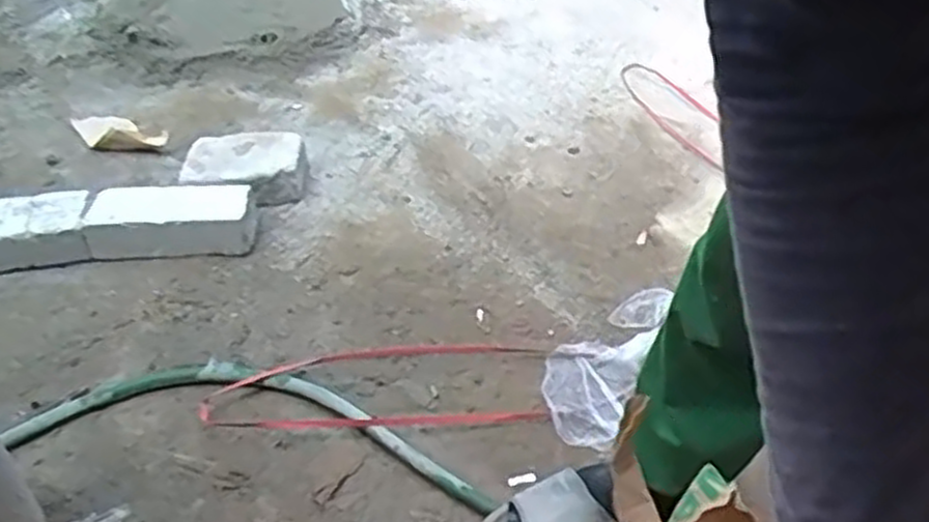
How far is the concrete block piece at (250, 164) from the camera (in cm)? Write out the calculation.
Edge pixels: (179, 174), (307, 173)
Physical size ≈ 23.0 cm
Apparent size = √((307 − 179)² + (174 − 173)²) = 128 px
Focal length ≈ 830 px
Distance from the camera = focal length × physical size / apparent size = 830 × 23.0 / 128 = 149.1 cm
